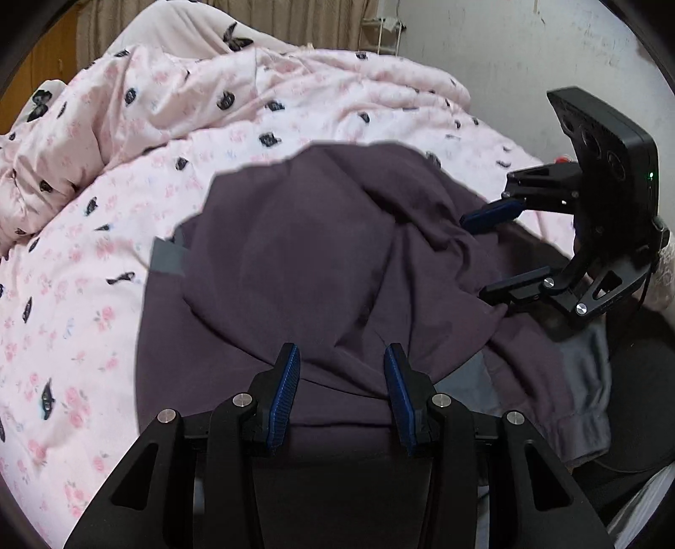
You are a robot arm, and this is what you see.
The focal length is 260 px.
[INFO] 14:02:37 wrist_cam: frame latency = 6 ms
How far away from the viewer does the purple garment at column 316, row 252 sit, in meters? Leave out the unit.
0.131
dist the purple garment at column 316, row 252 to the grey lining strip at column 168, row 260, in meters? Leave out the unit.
0.099
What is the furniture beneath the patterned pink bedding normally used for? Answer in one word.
Sleeping
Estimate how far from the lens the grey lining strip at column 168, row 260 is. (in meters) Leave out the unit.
0.141
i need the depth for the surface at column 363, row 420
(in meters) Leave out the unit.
0.094
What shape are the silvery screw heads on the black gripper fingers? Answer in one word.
Round
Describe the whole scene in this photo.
A crumpled dark purple garment with grey parts lies at the edge of a bed covered in pale pink bedding with a floral and dark-motif print. Two black gripper fingers with blue pads reach in from the bottom, and a second black gripper device is at the right, close to the cloth. A curtain and a pale, worn wall are in the background.
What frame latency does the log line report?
6 ms
